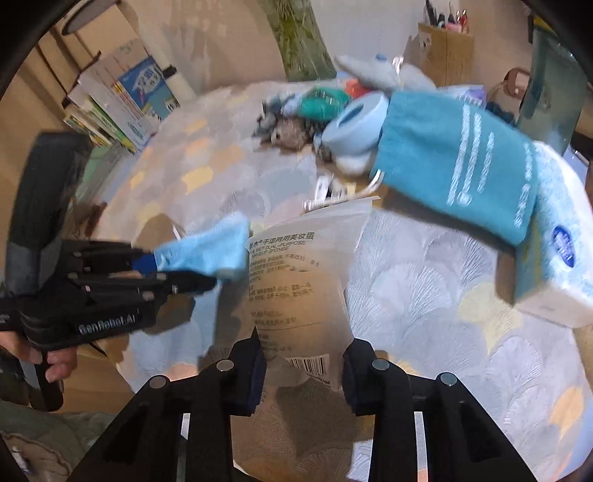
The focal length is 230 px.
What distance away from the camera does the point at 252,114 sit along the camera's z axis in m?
0.30

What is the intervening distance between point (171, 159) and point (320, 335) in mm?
373

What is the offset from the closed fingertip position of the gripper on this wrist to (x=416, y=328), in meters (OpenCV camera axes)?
(0.075, 0.010, 0.000)

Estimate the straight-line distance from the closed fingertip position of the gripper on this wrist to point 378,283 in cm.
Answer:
6.0

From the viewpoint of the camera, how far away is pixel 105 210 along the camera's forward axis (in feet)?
1.09

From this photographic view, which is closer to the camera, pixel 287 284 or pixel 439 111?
pixel 287 284

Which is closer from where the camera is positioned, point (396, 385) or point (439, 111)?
point (396, 385)

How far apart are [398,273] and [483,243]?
0.08m

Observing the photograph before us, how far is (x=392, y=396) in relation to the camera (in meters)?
0.06

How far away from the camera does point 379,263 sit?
0.15m

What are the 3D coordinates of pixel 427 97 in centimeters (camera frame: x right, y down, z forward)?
(9.6, -12.0, 11.9)

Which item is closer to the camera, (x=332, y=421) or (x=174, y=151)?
(x=332, y=421)

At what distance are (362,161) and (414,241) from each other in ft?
0.24

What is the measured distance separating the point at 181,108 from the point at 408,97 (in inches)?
20.71

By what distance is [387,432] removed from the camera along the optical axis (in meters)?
0.04

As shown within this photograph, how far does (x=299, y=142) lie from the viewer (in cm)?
22.2

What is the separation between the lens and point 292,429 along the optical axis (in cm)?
12.1

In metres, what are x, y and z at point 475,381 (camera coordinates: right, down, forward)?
(0.118, 0.083, 0.101)

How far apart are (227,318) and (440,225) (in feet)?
0.59

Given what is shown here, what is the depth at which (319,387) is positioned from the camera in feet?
0.43

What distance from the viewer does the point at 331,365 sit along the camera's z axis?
85 mm

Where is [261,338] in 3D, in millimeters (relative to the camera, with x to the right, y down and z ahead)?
(-16, 35, 93)

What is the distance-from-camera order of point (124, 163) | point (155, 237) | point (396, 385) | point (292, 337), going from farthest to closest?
point (124, 163) > point (155, 237) > point (292, 337) > point (396, 385)

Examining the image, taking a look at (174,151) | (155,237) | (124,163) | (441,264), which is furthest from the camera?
(124,163)

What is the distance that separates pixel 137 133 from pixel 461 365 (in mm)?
696

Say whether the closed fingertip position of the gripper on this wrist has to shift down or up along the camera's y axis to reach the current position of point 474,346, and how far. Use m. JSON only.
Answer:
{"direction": "down", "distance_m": 0.024}

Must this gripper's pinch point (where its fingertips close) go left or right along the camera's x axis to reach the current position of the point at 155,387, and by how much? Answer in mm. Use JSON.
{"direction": "left", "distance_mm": 51}
